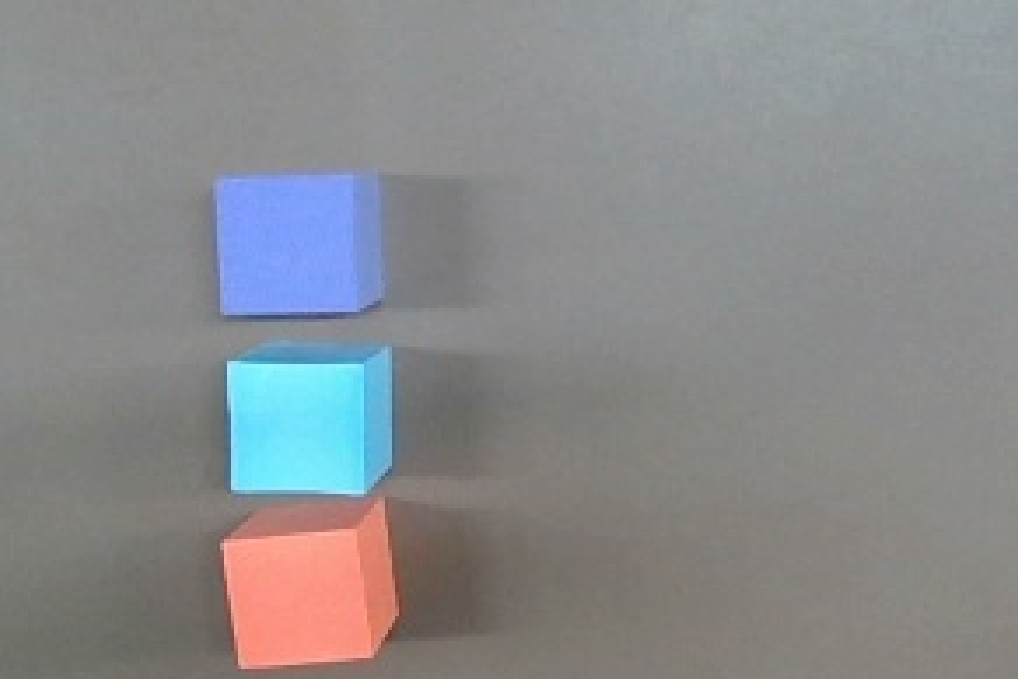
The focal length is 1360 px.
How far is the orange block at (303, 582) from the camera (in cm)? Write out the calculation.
Actual span ≈ 7.4 cm
Endpoints: (230, 591), (393, 573)
Apparent span = sqrt((393 - 230)^2 + (591 - 573)^2) = 164 px
Depth = focal length * actual span / apparent span = 1360 * 7.4 / 164 = 61.4 cm
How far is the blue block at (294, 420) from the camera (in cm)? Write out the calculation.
Actual span ≈ 6.9 cm
Endpoints: (232, 420), (390, 420)
Apparent span = 390 - 232 = 158 px
Depth = focal length * actual span / apparent span = 1360 * 6.9 / 158 = 59.4 cm
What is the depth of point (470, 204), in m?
0.638
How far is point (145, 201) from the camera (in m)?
0.644
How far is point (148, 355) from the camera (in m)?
0.654
